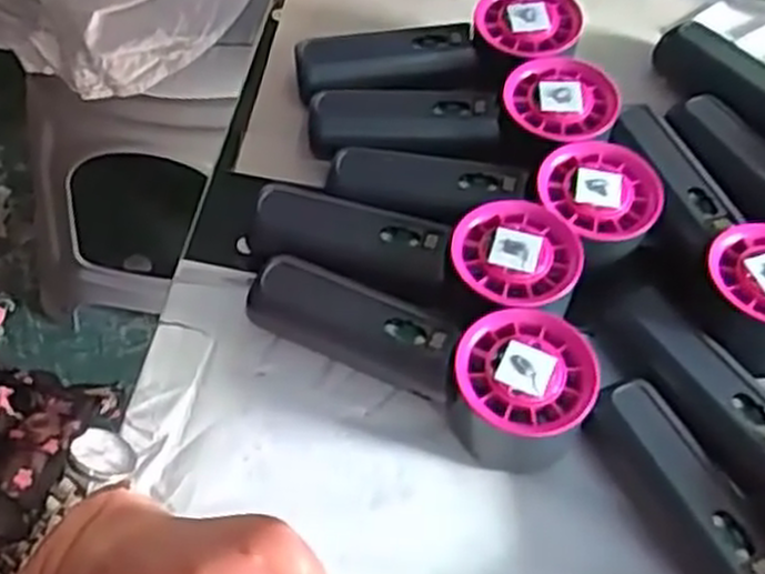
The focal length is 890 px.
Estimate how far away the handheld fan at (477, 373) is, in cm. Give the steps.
Opposite edges: (274, 257), (573, 442)
True size ≈ 16.0 cm
Apparent size = √((573 - 274)² + (442 - 257)²) = 352 px
Depth = focal length · true size / apparent size = 890 · 16.0 / 352 = 40.5 cm
